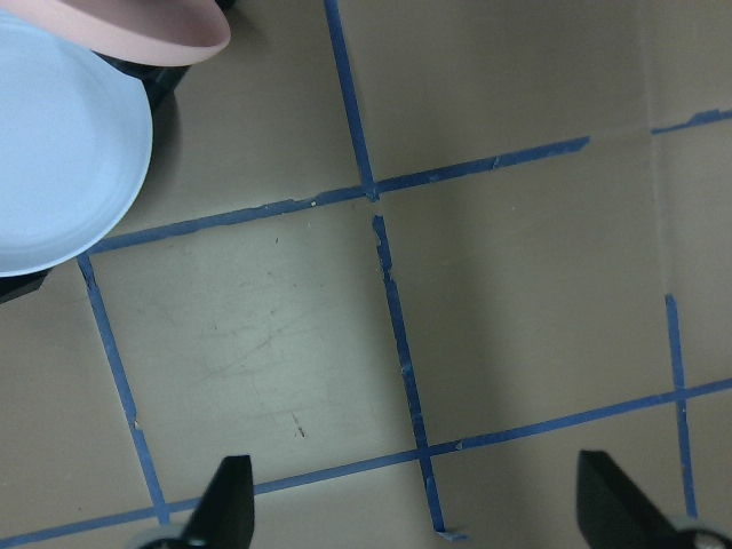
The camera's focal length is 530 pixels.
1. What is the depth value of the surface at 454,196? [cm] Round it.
The camera is 44 cm from the surface at 454,196.
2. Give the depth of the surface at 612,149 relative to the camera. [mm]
441 mm from the camera.
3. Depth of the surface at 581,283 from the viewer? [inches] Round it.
Roughly 18 in.
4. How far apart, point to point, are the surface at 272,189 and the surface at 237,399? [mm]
Roughly 185 mm.
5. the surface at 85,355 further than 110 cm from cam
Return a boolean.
false
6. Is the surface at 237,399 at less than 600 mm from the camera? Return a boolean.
true
